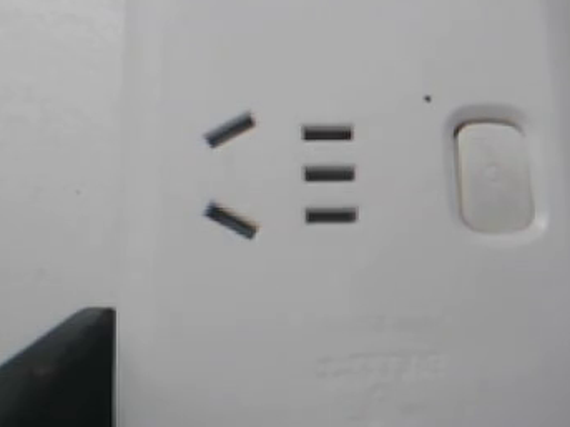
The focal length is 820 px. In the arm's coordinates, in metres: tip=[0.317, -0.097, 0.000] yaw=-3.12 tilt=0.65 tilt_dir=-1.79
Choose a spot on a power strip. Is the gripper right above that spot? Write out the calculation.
Power strip: at (366, 339)
Spot straight below the gripper: (377, 400)
Offset right in the picture ≈ -0.003 m
Offset up in the picture ≈ 0.008 m
Picture right, in the arm's axes = (cos(yaw), sin(yaw)) = (cos(-3.12), sin(-3.12)) = (-1.000, -0.022)
Picture up, in the arm's axes = (-sin(yaw), cos(yaw)) = (0.022, -1.000)
Move = offset right · picture right + offset up · picture up = -0.003 · (-1.000, -0.022) + 0.008 · (0.022, -1.000) = (0.003, -0.008) m
Goal = tip + move = (0.317, -0.097) + (0.003, -0.008) = (0.320, -0.105) m
Distance to move = √(0.003² + (-0.008)²) = 0.009 m
Lined up (within 0.02 m)? 0.009 < 0.02, so yes
